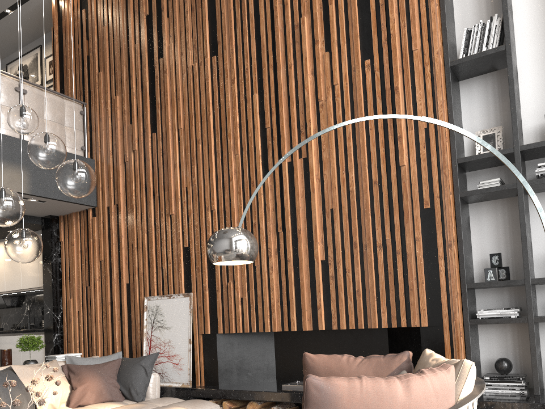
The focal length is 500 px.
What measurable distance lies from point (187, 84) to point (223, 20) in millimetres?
745

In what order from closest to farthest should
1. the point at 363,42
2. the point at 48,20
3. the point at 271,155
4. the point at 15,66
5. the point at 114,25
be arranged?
the point at 363,42
the point at 271,155
the point at 114,25
the point at 48,20
the point at 15,66

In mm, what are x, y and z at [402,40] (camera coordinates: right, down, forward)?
(1087, -1343, 4407)

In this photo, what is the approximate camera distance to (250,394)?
4.49 m

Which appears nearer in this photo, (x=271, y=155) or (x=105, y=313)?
(x=271, y=155)

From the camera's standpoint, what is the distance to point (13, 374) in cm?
437

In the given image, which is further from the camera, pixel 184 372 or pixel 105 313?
pixel 105 313

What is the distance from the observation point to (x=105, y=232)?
618 cm

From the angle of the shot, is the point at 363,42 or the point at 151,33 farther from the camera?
the point at 151,33

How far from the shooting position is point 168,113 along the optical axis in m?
5.82

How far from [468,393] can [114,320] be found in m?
4.61

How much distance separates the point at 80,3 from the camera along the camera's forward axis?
7.06m

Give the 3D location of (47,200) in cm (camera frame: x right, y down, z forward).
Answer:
(-263, -4, 593)

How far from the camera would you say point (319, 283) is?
4.44 meters

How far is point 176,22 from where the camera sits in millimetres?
5966

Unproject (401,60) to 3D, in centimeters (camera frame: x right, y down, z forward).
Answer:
(108, -119, 441)

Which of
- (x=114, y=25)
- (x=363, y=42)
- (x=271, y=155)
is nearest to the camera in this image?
(x=363, y=42)

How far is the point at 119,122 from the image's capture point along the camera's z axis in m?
6.31

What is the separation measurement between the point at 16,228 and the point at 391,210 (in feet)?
17.2

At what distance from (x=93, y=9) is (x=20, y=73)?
2549 millimetres

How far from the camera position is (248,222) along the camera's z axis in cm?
501

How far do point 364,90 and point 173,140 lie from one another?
2.28 meters

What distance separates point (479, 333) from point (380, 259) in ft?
3.50
